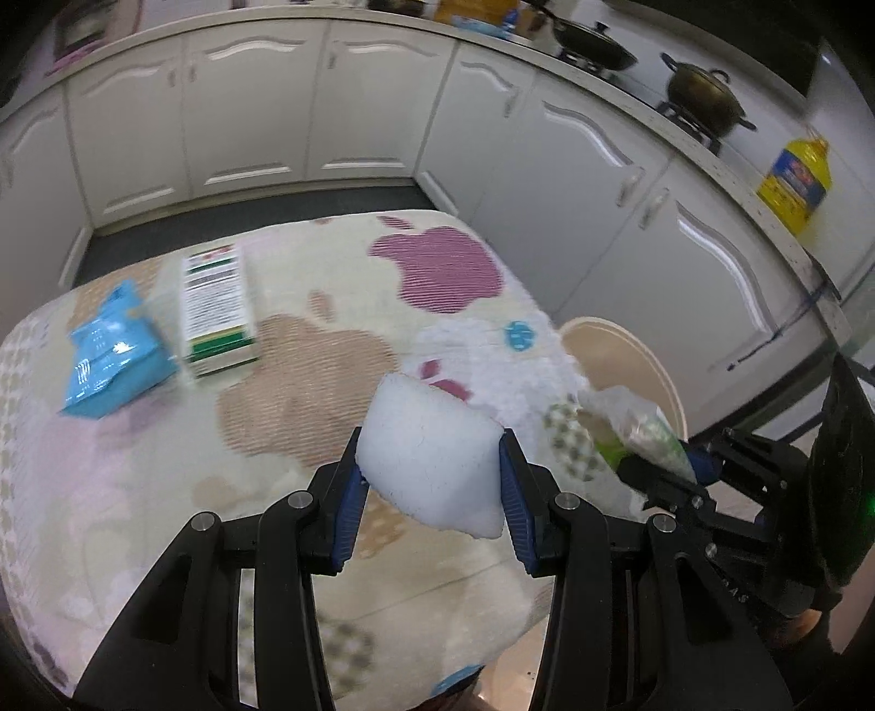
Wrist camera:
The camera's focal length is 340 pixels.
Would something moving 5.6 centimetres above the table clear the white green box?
Yes.
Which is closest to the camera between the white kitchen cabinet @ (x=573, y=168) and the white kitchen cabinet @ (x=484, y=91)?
white kitchen cabinet @ (x=573, y=168)
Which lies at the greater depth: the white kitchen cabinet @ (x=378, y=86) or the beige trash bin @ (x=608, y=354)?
white kitchen cabinet
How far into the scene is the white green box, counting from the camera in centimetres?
18.4
